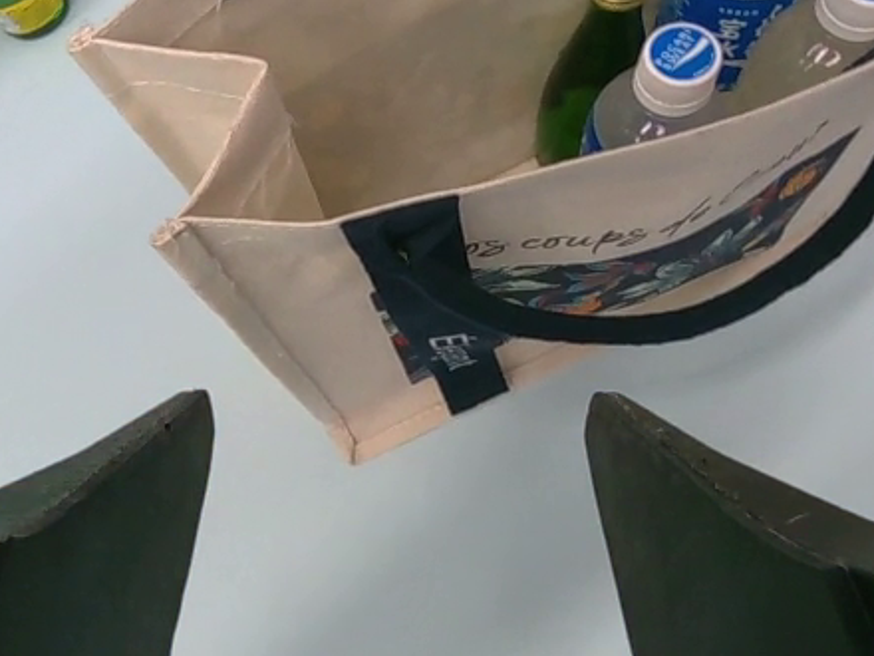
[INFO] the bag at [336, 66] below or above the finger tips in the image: above
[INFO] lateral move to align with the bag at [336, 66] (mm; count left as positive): +31
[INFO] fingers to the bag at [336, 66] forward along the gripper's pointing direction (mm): 249
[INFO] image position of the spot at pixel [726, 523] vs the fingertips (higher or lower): lower
